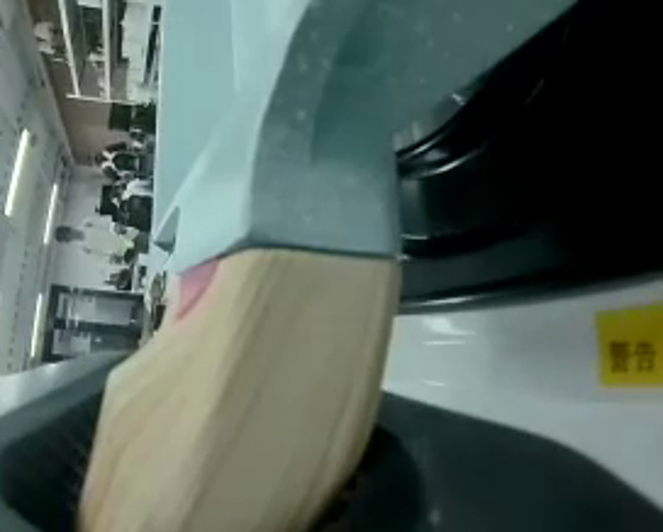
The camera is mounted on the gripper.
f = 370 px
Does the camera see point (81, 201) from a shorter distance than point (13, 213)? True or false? False.
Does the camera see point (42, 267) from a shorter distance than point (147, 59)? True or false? False.
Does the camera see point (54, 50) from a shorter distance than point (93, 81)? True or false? True.
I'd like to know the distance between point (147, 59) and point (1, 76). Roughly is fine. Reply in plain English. Roughly 1.8 meters.
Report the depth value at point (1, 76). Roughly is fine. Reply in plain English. Somewhere near 2.6 meters.
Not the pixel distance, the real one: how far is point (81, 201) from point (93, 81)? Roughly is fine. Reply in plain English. Estimated: 1.7 meters.
